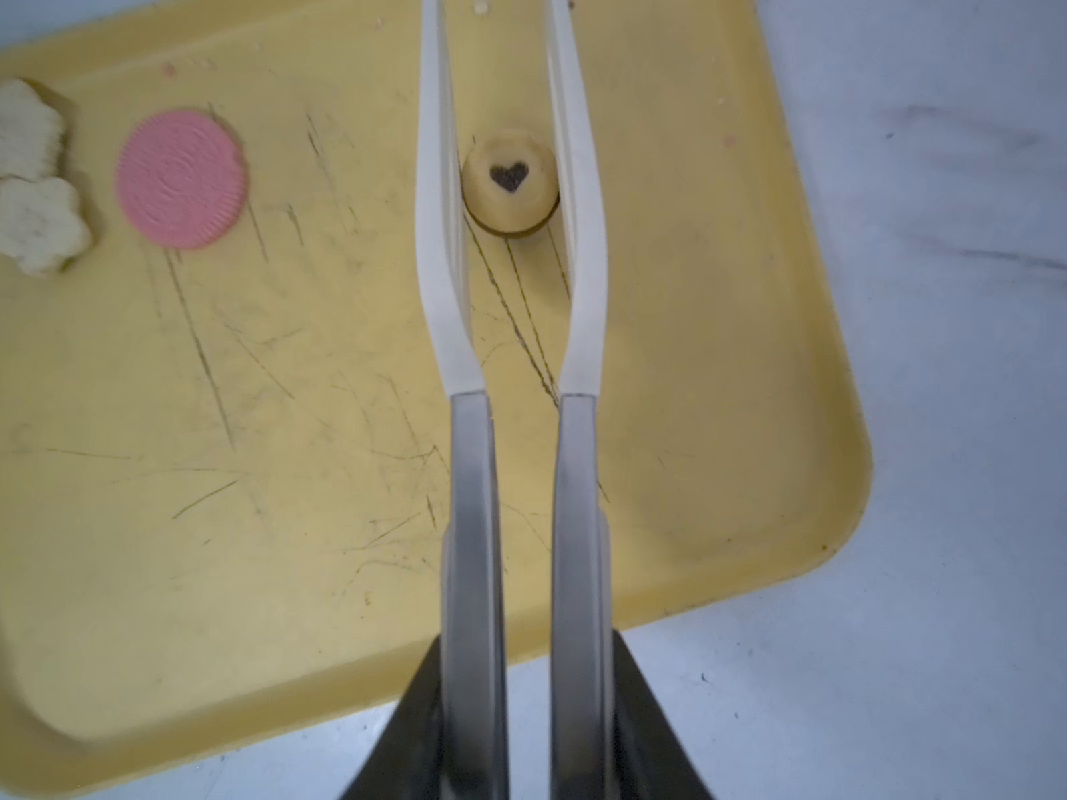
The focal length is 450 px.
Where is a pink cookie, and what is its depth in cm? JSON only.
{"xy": [179, 173], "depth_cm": 14.8}
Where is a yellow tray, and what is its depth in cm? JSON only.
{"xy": [179, 426], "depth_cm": 15.0}
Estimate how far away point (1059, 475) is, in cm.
15.8
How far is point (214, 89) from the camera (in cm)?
15.0
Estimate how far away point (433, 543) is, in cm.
15.1
